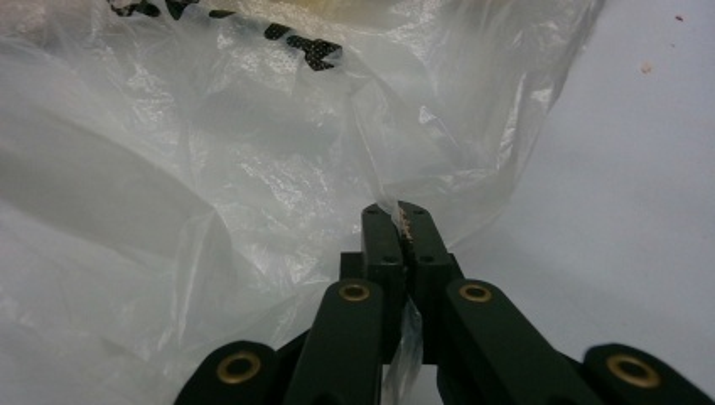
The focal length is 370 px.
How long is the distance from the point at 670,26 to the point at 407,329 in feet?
0.72

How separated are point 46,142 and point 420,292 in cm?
16.0

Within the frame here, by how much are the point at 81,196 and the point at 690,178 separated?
0.23 metres

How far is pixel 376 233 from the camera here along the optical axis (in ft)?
0.29

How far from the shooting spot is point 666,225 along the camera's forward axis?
13.6 cm

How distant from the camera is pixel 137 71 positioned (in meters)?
0.17

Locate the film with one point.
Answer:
[253,152]

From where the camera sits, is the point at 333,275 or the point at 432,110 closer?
the point at 333,275

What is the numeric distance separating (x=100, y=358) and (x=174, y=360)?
0.02 m

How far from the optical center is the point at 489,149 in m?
0.14

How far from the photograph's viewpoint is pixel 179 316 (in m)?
0.10

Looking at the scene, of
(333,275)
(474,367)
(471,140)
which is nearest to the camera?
(474,367)

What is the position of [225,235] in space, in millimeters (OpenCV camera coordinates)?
(-43, 11, 120)

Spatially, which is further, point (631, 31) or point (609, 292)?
point (631, 31)

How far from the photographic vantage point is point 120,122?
0.16 metres

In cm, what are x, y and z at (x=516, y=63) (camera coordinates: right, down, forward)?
(7.3, -6.4, 16.7)

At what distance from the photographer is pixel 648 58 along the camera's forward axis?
17.7 cm

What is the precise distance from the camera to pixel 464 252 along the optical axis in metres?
0.11
